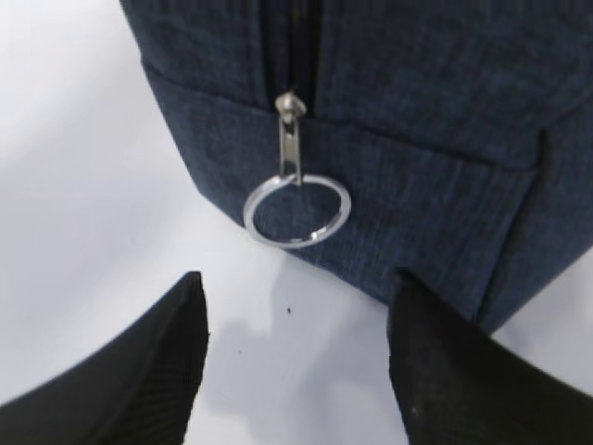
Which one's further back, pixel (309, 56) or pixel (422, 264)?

pixel (422, 264)

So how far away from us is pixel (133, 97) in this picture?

roughly 27.9 cm

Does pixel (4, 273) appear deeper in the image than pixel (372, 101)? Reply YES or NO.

YES

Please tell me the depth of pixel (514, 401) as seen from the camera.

roughly 6.5 cm

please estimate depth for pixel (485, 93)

roughly 8.1 cm

